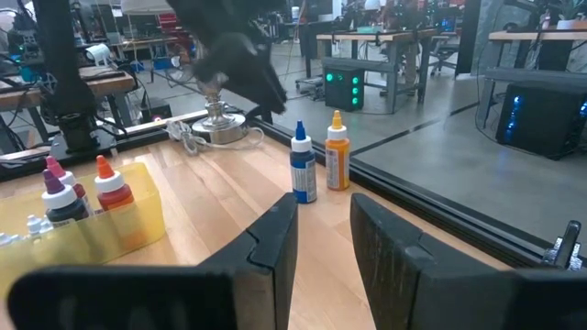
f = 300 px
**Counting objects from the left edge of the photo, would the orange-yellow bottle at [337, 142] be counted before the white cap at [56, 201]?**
no

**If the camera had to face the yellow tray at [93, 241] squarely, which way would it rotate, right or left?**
left

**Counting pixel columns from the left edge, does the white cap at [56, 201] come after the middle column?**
no

